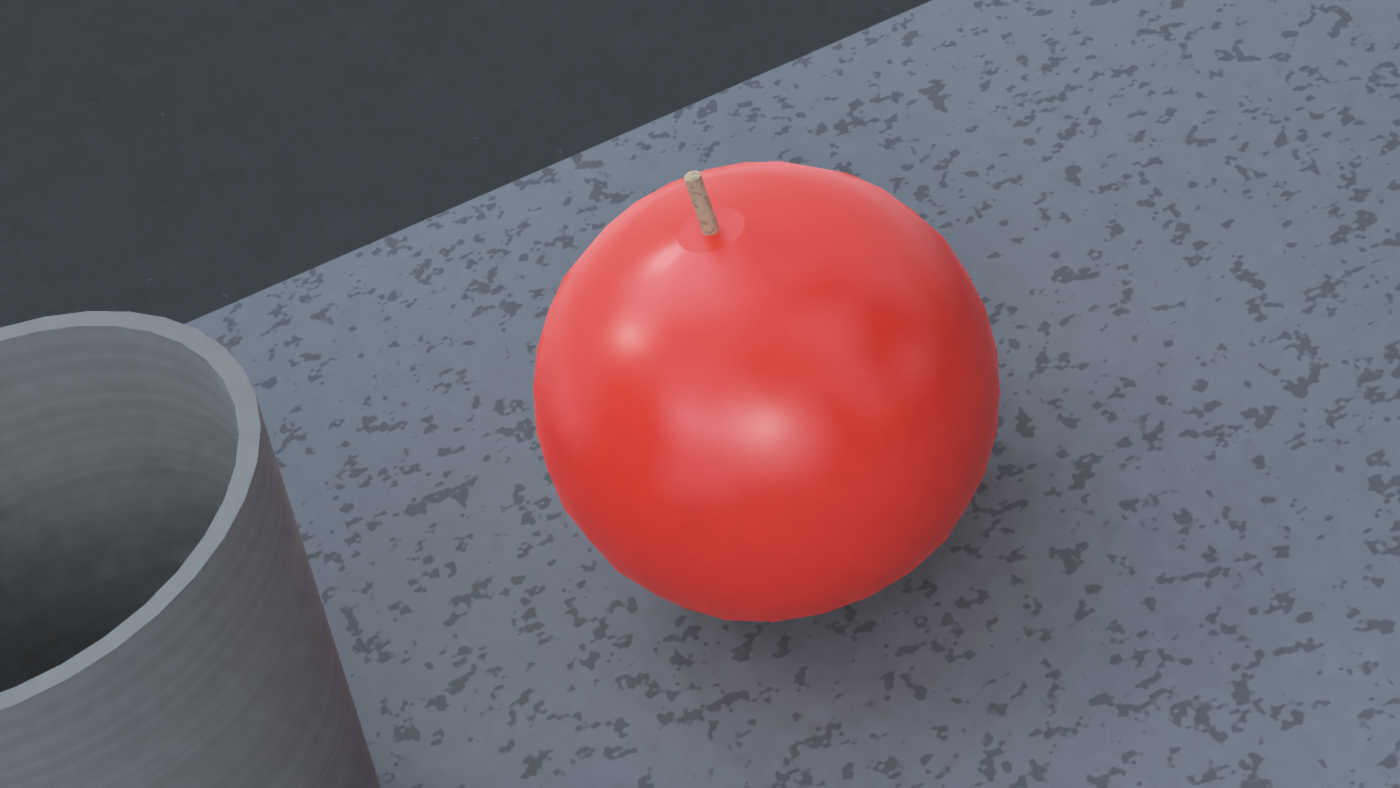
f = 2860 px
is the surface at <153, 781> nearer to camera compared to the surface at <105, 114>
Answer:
yep
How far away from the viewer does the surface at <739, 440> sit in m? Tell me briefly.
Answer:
I'd estimate 0.40 metres.
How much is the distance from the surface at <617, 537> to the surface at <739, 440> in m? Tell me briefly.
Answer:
0.03 metres or so.
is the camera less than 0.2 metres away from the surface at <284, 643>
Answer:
nope
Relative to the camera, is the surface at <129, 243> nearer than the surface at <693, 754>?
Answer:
nope
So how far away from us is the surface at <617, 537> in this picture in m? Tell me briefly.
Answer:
The depth is 0.42 metres.
